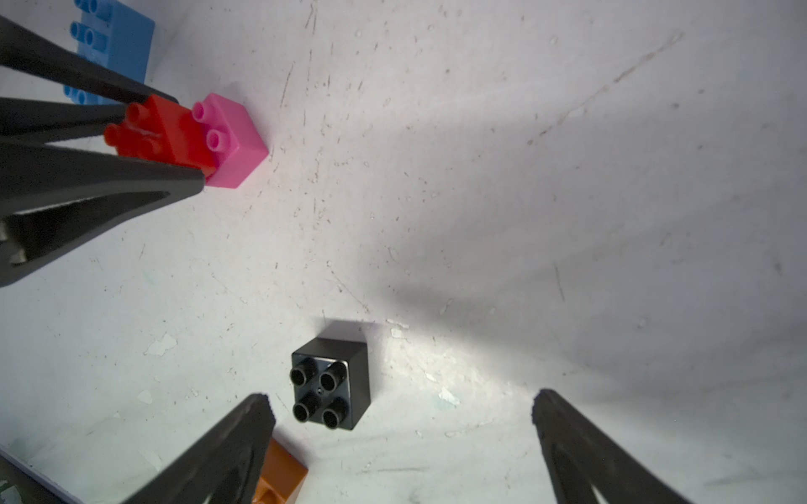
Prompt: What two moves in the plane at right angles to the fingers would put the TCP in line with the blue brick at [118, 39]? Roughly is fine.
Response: 16 cm to the left, 11 cm up

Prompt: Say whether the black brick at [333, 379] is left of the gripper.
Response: Yes

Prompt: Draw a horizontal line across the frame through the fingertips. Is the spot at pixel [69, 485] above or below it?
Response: Below

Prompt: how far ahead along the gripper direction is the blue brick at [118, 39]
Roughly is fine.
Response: 13 cm

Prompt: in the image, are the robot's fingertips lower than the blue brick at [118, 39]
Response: Yes

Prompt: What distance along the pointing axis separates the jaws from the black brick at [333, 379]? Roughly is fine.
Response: 2 cm

